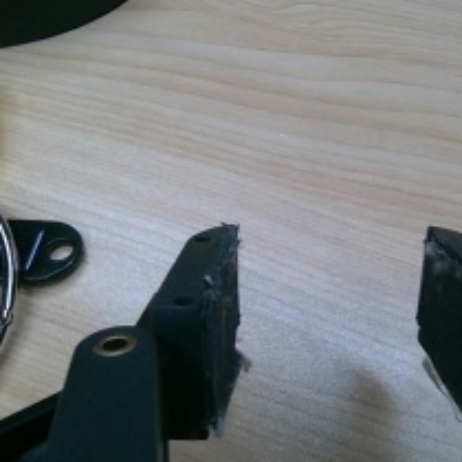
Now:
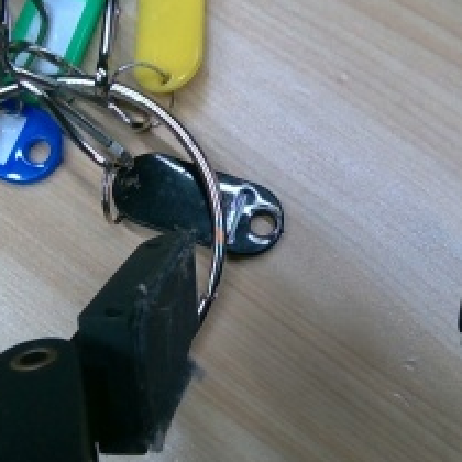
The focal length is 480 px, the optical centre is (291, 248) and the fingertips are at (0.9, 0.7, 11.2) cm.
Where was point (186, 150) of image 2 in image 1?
out of view
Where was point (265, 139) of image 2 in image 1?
[59, 187]
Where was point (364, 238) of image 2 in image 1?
[170, 244]
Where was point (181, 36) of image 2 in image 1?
out of view
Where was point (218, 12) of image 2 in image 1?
[9, 107]
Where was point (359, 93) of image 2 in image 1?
[146, 137]
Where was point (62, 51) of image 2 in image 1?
out of view
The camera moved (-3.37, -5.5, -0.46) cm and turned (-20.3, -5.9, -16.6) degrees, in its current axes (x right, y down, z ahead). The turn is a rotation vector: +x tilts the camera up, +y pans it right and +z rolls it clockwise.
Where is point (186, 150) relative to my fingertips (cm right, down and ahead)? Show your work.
In image 1: out of view, so can't triangulate
Estimated depth ≈ 12.7 cm
Right of the camera = (x - centre x) × depth / focal length = (186 - 291) × 12.7 / 480 = -2.8 cm
Down from the camera = (y - centre y) × depth / focal length = (150 - 248) × 12.7 / 480 = -2.6 cm
Offset = (right, down, depth) - fingertips = (-2.8, -2.6, 12.7) - (0.9, 0.7, 11.2) = (-3.7, -3.3, 1.5) cm
Would the fingertips close on that exact spot? no
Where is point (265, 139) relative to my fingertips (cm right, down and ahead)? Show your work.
In image 1: (59, 187)
Lens distortion: small
Without the rotation = (59, 187) rotated by (20.3, 5.9, 16.6) degrees = (145, -60)
Parallax in y = -60 - 139 = -199 px
Pixels from centre = -60 - 248 = -308 px
Depth = (focal length × move down - pixels from centre × move ahead) / parallax = (480 × (-5.5) - (-308) × (-0.46)) / (-199) = (-2640 - 141.68) / (-199) = -2781.68 / (-199) = 14.0 cm
Right of the camera = (x - centre x) × depth / focal length = (265 - 291) × 14.0 / 480 = -0.8 cm
Down from the camera = (y - centre y) × depth / focal length = (139 - 248) × 14.0 / 480 = -3.2 cm
Offset = (right, down, depth) - fingertips = (-0.8, -3.2, 14.0) - (0.9, 0.7, 11.2) = (-1.7, -3.9, 2.8) cm
Would the fingertips close on that exact spot? no
